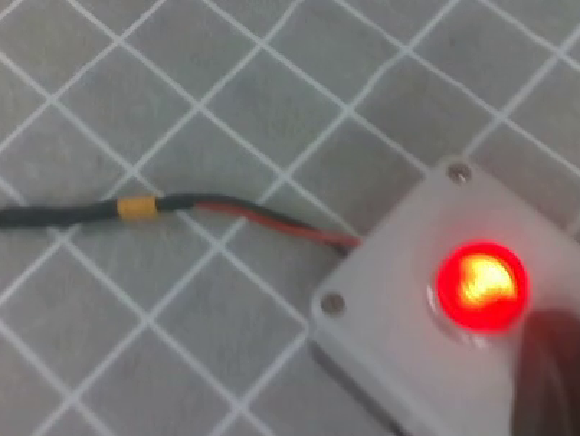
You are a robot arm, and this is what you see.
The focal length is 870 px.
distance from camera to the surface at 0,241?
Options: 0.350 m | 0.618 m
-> 0.350 m
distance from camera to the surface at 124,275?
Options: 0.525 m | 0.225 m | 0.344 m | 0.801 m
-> 0.344 m
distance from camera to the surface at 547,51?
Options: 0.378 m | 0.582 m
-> 0.378 m
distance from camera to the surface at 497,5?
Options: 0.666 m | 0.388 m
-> 0.388 m
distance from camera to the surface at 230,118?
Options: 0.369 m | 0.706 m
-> 0.369 m
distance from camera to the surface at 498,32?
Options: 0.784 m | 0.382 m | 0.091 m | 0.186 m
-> 0.382 m
